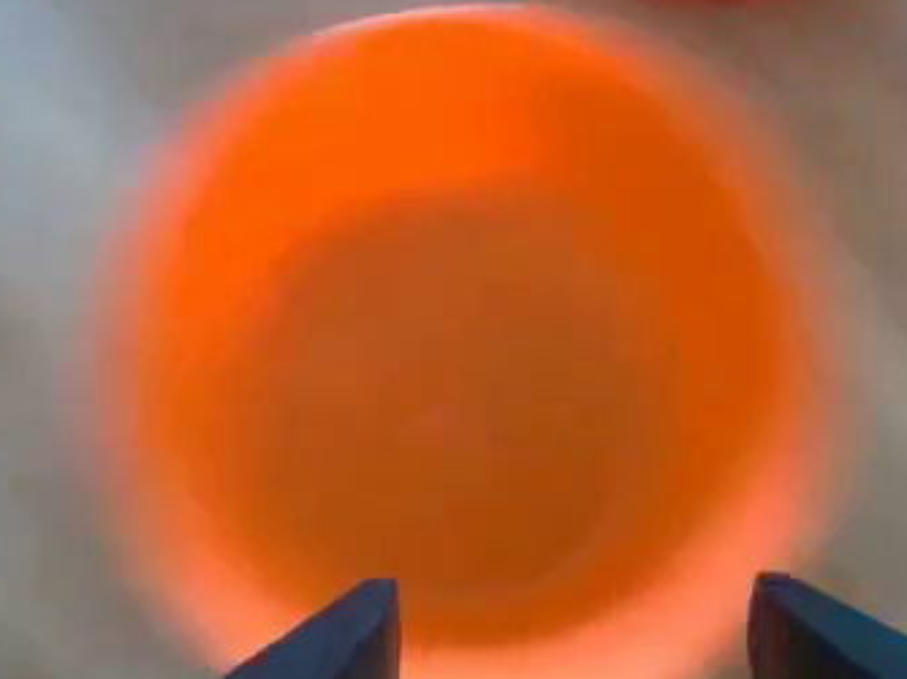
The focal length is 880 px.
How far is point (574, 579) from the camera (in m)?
0.187
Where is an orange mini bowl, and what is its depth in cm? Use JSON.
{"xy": [463, 351], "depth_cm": 18.3}
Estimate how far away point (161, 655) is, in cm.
17.5
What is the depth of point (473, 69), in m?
0.169
